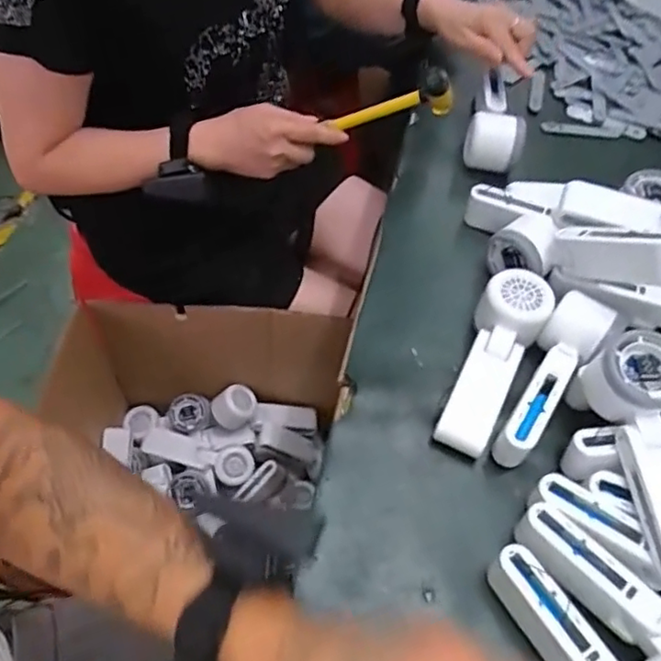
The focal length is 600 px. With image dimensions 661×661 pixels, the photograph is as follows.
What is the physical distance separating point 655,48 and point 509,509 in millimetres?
712

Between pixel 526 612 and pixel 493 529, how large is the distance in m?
0.061

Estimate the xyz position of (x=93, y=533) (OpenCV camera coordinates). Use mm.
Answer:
(-133, 114, 336)

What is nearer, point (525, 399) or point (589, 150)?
point (525, 399)

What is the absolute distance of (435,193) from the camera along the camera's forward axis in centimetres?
64.9

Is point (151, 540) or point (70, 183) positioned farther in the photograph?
point (70, 183)

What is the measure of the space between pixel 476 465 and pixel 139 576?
0.266m

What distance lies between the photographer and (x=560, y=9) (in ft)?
2.803

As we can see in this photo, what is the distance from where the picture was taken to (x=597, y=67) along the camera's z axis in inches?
30.64

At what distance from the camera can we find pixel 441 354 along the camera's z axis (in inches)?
20.97

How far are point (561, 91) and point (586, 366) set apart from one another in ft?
1.431

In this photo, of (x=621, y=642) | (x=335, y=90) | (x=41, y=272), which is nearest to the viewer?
(x=621, y=642)

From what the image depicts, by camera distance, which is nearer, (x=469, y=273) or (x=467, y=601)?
(x=467, y=601)

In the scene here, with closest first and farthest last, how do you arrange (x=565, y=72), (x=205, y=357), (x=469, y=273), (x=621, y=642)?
(x=621, y=642)
(x=469, y=273)
(x=565, y=72)
(x=205, y=357)

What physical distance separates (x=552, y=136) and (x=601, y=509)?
1.523ft

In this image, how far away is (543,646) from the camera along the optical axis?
39.4 cm

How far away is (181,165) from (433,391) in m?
0.348

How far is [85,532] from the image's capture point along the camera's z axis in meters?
0.335

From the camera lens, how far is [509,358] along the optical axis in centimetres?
49.2

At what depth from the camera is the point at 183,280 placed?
2.650 ft

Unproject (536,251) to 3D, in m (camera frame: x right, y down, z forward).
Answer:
(0.189, -0.073, 0.549)

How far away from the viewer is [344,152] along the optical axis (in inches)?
33.14

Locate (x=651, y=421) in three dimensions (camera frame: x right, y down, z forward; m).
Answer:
(0.228, 0.065, 0.427)
